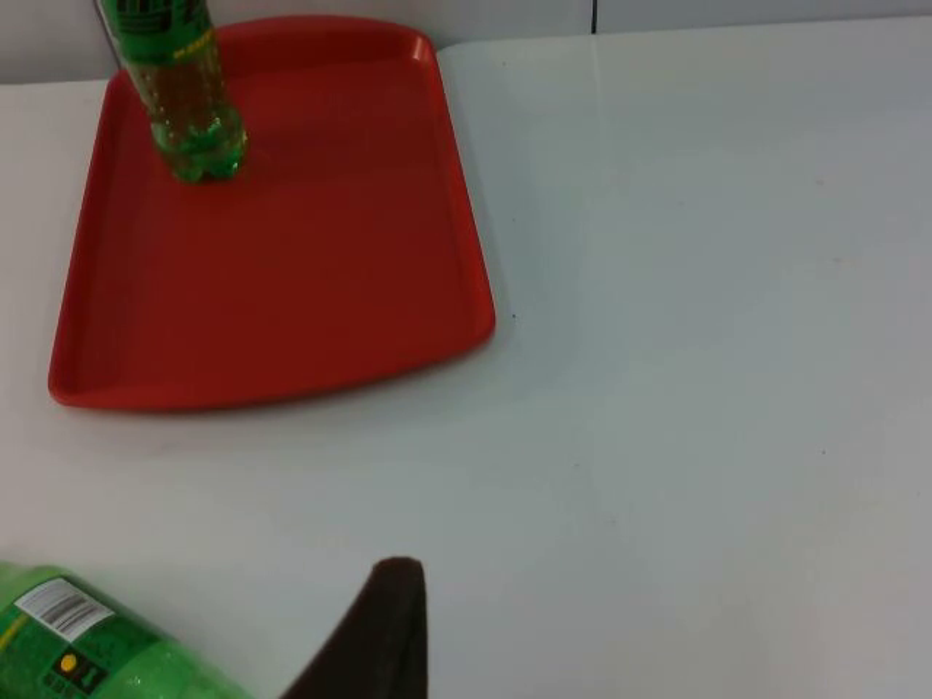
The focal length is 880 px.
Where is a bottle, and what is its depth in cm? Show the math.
Position in the image: (166, 40)
Opposite edges: (140, 97), (222, 71)
Size in the image = √((222 − 140)² + (97 − 71)²) = 86 px
Real size ≈ 5.5 cm
Depth = focal length × real size / size in the image = 880 × 5.5 / 86 = 56.3 cm
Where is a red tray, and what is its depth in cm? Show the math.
Position in the image: (325, 270)
Opposite edges: (77, 240), (462, 180)
Size in the image = √((462 − 77)² + (240 − 180)²) = 390 px
Real size ≈ 25.4 cm
Depth = focal length × real size / size in the image = 880 × 25.4 / 390 = 57.3 cm
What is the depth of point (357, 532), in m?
0.441
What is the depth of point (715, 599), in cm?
40.6
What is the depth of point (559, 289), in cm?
54.0
